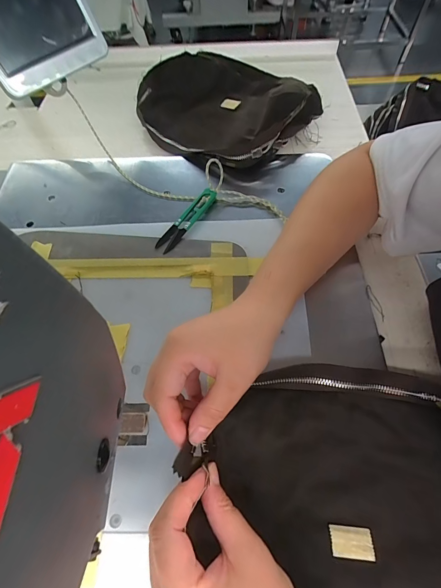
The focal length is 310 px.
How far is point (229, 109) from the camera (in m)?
0.432
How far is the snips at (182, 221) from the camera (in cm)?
37.0
